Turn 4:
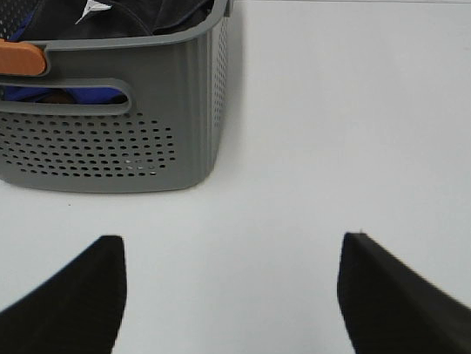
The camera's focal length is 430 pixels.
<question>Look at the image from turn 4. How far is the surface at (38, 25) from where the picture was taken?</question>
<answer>44 centimetres</answer>
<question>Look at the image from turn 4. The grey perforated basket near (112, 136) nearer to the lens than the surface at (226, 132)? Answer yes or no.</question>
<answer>yes</answer>
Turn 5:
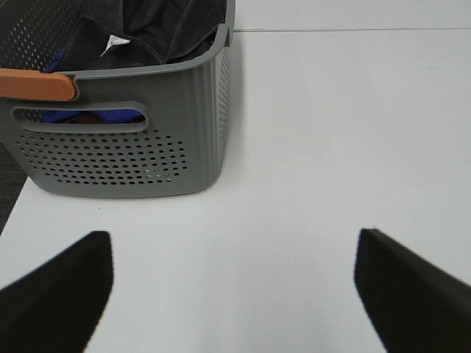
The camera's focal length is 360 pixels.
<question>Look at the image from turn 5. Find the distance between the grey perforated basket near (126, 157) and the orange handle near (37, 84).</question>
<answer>11 centimetres</answer>
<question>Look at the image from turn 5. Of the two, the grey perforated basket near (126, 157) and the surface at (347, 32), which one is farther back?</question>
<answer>the surface at (347, 32)</answer>
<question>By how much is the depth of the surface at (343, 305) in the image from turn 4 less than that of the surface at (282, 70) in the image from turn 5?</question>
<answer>50 centimetres</answer>
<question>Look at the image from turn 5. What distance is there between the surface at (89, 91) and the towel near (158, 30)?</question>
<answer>28 centimetres</answer>
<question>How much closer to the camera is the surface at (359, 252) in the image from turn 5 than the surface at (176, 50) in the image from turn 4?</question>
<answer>18 centimetres</answer>
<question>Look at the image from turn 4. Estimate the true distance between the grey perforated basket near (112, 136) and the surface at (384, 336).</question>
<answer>31 centimetres</answer>
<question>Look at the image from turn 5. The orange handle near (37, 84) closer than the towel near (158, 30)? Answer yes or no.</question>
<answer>yes</answer>
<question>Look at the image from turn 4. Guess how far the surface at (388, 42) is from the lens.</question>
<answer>62 centimetres</answer>
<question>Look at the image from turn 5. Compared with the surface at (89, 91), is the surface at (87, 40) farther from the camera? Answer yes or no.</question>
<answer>yes</answer>
